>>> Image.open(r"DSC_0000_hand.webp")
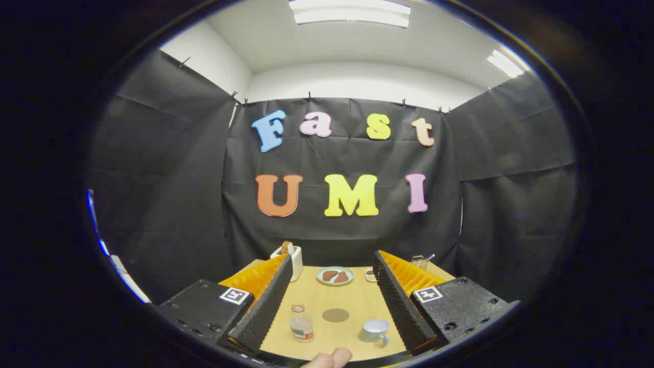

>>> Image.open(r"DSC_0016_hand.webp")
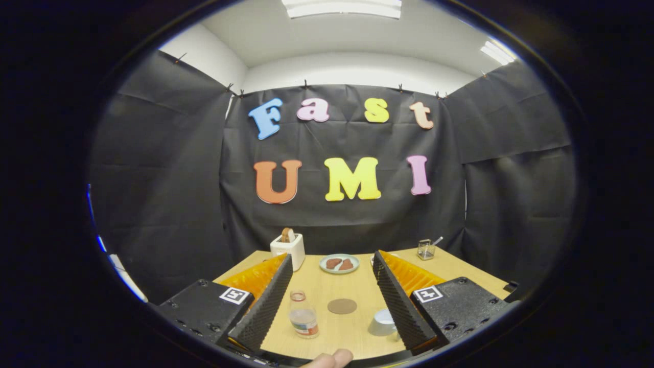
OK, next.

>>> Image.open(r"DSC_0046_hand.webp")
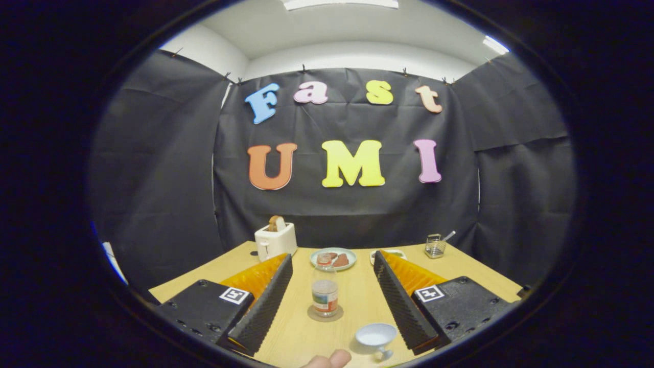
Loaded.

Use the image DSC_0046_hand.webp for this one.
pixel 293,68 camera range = 40.7 in.
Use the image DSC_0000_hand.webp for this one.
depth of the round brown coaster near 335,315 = 17.9 in.
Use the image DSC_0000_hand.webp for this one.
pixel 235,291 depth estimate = 2.6 in.
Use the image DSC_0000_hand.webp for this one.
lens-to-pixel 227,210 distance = 41.8 in.
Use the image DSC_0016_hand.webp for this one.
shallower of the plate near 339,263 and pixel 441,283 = Pixel 441,283.
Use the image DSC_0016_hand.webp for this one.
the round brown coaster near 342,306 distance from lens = 16.9 in.
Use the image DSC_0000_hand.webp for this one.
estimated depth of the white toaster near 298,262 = 31.7 in.
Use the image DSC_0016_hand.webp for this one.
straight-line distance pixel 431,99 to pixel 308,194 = 57.1 in.
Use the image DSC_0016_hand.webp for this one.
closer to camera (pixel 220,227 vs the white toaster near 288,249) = The white toaster near 288,249.
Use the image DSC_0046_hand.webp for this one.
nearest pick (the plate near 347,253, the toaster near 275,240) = The toaster.
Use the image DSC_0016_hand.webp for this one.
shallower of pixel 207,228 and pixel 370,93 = Pixel 207,228.
